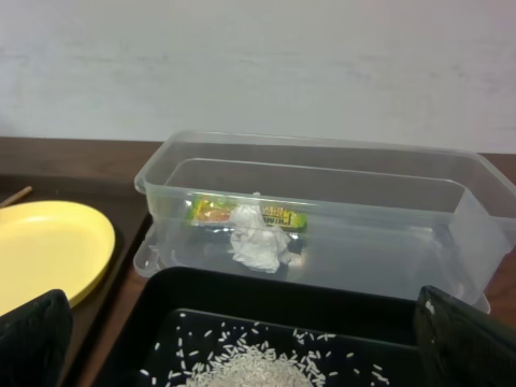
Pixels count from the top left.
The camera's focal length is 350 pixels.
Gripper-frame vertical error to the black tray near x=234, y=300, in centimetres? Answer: down: 12.7 centimetres
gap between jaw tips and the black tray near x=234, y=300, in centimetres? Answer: 19.6 centimetres
